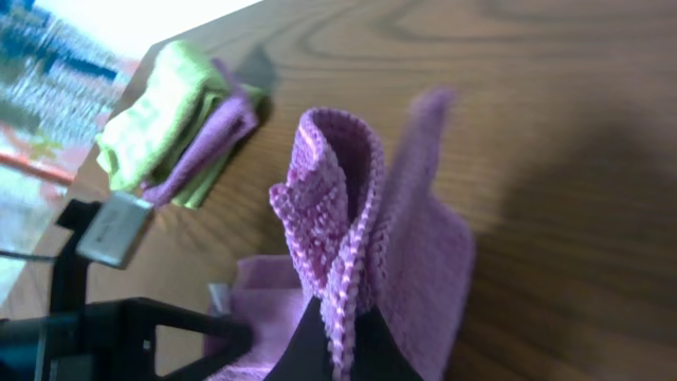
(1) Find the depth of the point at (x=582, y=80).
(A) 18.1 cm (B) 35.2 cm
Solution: A
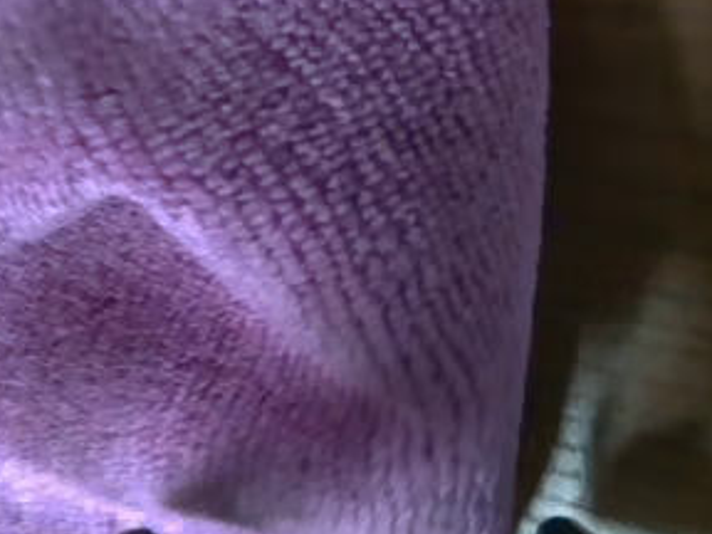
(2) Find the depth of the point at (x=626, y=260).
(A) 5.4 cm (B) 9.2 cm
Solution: B
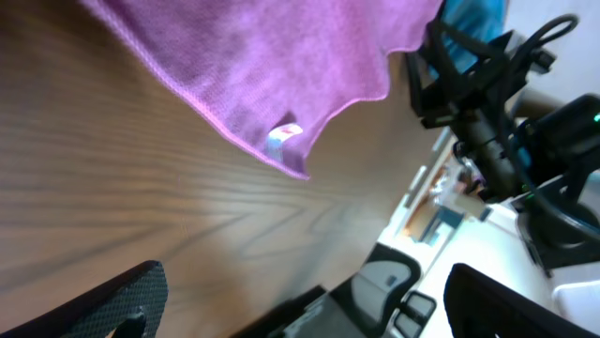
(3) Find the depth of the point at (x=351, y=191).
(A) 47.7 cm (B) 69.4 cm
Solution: A
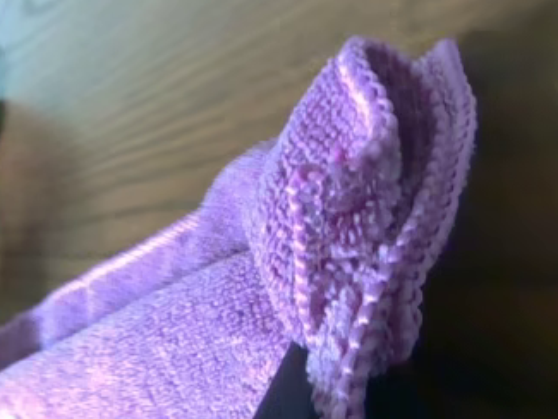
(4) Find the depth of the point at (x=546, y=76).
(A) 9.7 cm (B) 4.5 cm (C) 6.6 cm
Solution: A
